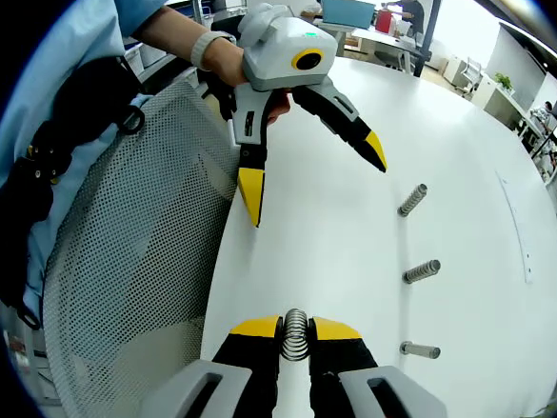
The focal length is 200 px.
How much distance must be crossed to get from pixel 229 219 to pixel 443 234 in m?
0.30

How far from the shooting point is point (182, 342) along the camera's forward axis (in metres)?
0.18

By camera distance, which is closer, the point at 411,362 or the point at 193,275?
the point at 411,362

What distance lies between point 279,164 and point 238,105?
0.13 metres

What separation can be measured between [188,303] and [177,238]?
0.08 m

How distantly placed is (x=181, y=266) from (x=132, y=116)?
18.7 cm

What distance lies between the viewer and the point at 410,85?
0.46m

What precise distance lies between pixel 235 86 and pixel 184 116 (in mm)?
89

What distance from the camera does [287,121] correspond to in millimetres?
340

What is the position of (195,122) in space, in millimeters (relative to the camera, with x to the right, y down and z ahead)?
(-111, -115, 235)

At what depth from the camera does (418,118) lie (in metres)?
0.36

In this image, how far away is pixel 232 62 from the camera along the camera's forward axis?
165 mm

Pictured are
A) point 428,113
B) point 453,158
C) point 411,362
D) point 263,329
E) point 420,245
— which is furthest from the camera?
point 428,113

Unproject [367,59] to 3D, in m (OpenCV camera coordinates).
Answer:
(1.388, -2.486, 2.403)

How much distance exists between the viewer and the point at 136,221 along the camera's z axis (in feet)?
0.60

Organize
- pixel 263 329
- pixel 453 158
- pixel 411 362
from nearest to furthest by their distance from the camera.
pixel 263 329 → pixel 411 362 → pixel 453 158

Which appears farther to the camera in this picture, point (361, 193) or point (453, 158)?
point (453, 158)

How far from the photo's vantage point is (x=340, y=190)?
25.9 centimetres

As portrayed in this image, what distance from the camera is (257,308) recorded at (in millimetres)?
193

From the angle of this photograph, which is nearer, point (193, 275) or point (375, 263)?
point (375, 263)

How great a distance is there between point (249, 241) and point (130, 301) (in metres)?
0.16

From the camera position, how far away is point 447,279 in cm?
18.5

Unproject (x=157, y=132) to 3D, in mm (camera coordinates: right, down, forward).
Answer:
(-144, -92, 197)
